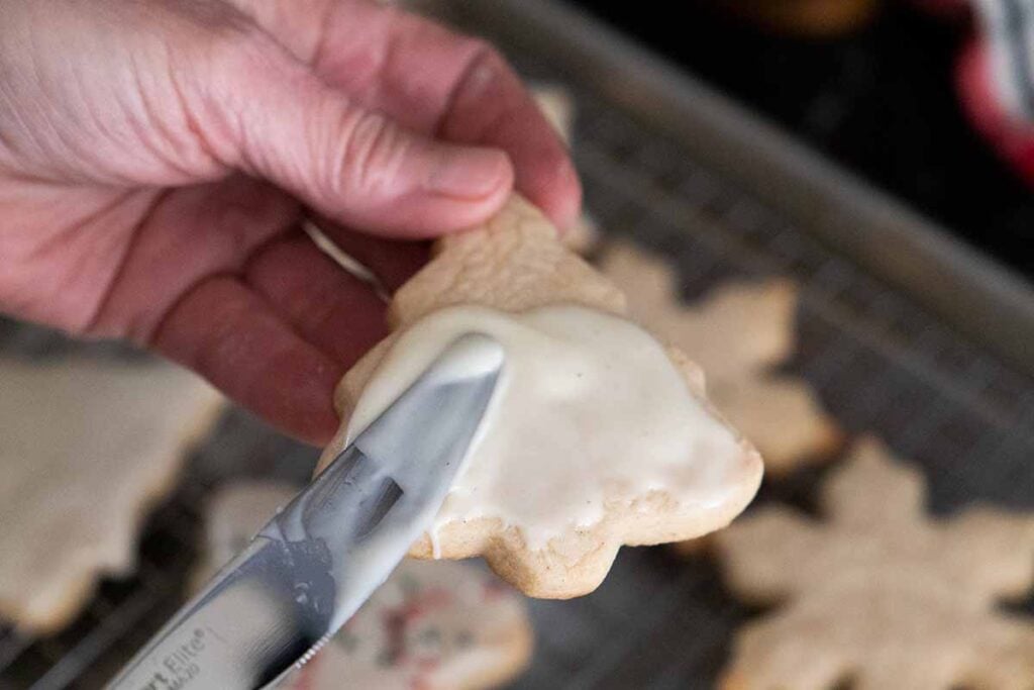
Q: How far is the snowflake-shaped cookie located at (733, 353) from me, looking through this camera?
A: 42.0 cm
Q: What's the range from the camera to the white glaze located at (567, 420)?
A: 28.8 cm
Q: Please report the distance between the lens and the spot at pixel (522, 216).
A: 32.2 cm
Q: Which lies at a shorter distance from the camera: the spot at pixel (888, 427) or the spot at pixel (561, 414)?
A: The spot at pixel (561, 414)
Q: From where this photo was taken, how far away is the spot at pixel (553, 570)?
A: 28.0 cm
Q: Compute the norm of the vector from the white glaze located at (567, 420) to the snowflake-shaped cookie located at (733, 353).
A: 13.9 cm
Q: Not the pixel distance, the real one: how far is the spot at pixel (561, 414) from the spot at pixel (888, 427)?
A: 15.2 cm
